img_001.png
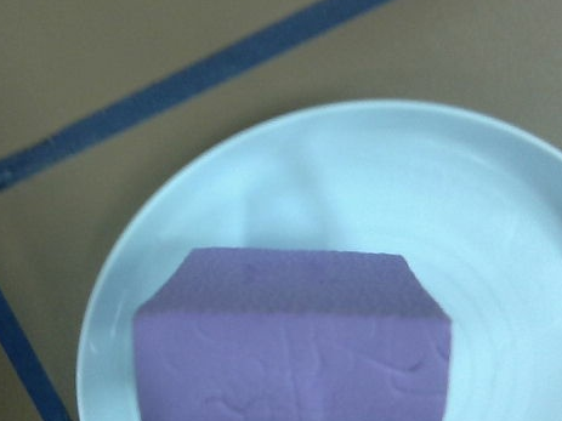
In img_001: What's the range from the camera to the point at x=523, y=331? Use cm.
19.6 cm.

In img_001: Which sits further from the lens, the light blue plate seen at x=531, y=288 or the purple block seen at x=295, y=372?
The light blue plate.

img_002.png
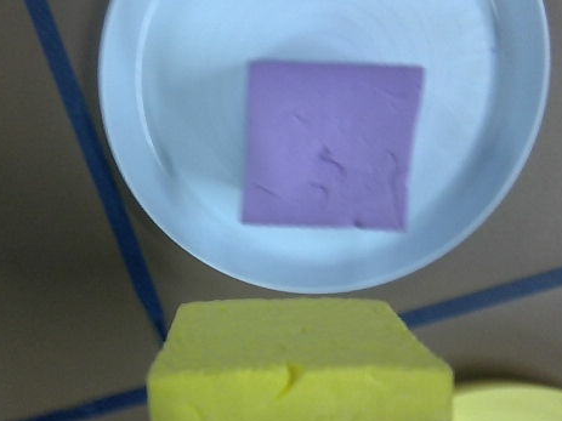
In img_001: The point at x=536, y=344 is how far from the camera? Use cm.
19.7 cm.

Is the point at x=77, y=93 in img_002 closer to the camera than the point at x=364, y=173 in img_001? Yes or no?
No.

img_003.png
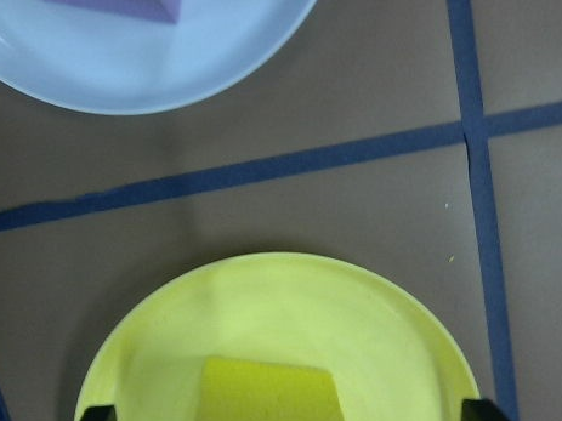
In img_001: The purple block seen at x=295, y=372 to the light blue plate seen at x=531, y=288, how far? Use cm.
11.5 cm.

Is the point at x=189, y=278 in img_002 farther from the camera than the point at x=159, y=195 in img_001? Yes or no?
Yes.

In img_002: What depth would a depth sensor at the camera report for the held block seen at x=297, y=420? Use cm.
11.6 cm.

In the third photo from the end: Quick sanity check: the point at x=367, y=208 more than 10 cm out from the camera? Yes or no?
Yes.

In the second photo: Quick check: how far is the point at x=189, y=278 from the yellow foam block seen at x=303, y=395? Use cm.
16.8 cm.

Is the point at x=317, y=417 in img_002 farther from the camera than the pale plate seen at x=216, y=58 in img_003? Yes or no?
No.

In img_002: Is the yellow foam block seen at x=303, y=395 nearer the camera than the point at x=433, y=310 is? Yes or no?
Yes.

